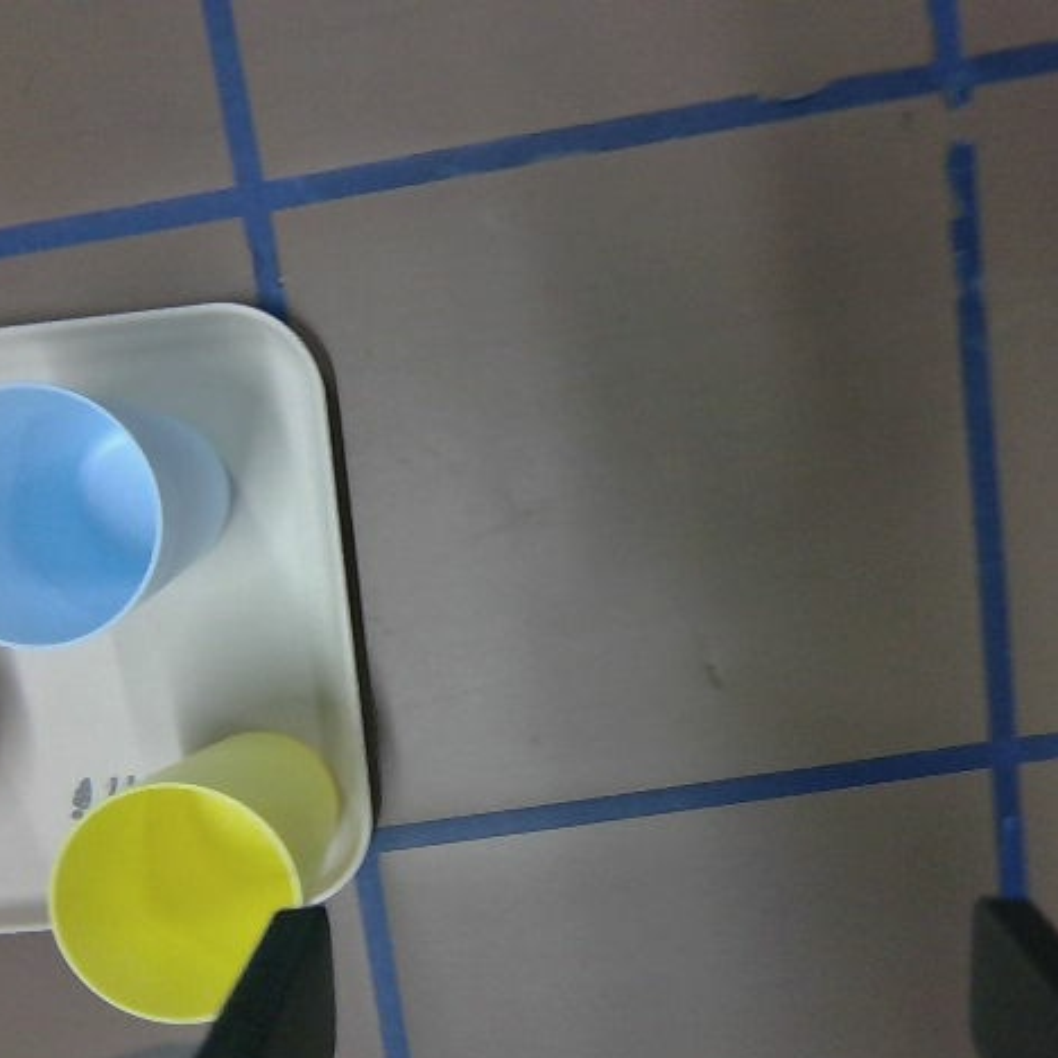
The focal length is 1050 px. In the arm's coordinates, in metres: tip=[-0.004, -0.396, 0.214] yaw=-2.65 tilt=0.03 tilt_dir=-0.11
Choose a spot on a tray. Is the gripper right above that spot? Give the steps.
Tray: pixel (238, 645)
Spot straight below the gripper: (618, 643)
Gap right in the image ≈ -0.140 m
Gap up in the image ≈ 0.002 m
Image right, in the arm's axes = (cos(yaw), sin(yaw)) = (cos(-2.65), sin(-2.65)) = (-0.882, -0.472)
Image up, in the arm's axes = (-sin(yaw), cos(yaw)) = (0.472, -0.882)
Move = gap right × image right + gap up × image up = -0.140 × (-0.882, -0.472) + 0.002 × (0.472, -0.882) = (0.124, 0.064) m
New position = tip + move = (-0.004, -0.396) + (0.124, 0.064) = (0.120, -0.332) m
Length of the move = √(0.124² + 0.064²) = 0.140 m
Lined up (within 0.02 m)? 0.140 ≥ 0.02, so no
